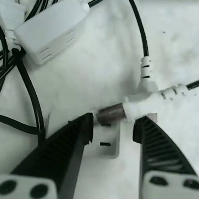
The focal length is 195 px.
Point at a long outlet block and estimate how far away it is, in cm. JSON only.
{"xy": [52, 27], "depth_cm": 12.9}
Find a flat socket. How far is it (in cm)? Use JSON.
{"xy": [109, 148], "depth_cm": 14.0}
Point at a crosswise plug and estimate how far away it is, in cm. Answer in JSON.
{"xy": [152, 104], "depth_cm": 12.7}
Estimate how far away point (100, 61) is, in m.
0.152
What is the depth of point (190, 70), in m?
0.147
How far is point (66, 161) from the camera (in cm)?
9.0
